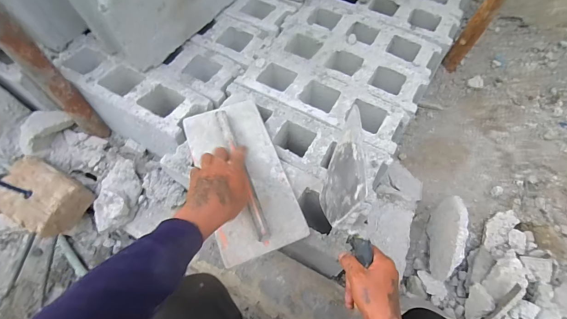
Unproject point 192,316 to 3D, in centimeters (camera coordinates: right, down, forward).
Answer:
(-12.1, 21.1, 43.0)

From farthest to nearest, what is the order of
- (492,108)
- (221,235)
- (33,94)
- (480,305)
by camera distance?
(492,108), (33,94), (480,305), (221,235)

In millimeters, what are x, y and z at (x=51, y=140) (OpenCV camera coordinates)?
(-538, -45, 754)

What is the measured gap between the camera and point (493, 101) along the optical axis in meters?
0.889

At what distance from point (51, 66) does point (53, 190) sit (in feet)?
0.802

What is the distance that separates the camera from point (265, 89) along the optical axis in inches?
27.22

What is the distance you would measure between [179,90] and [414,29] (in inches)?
23.75

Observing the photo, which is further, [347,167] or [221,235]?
[221,235]

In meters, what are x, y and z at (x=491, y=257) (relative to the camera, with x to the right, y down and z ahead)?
(0.463, 0.217, 0.664)

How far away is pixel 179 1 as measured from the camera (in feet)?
2.235

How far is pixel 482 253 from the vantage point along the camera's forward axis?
68.2cm

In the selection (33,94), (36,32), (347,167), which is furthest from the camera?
(33,94)

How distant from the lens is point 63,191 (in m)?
0.632

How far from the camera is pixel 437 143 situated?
832 millimetres

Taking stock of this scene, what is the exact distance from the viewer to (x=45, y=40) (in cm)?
69.8

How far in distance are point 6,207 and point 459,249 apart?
0.910m

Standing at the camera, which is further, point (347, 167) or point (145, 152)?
point (145, 152)

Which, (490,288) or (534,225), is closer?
(490,288)

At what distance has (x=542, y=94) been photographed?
92.3cm

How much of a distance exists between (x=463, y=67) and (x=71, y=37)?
1072mm

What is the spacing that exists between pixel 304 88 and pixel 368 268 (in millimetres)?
419

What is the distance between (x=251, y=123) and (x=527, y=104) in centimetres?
84.9

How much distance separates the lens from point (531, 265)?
656 mm
